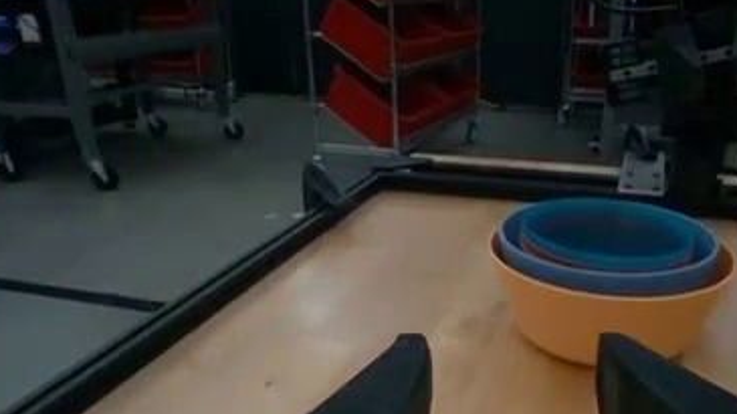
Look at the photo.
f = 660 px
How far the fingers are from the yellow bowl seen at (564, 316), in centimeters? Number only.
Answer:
30.5
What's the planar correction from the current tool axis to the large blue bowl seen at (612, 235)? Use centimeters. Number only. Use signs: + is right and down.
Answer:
[10.3, 10.5]
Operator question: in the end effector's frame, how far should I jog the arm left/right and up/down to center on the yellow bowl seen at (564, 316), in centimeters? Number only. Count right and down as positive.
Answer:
[5.2, 12.3]
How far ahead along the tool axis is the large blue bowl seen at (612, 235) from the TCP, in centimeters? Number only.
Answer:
37.9
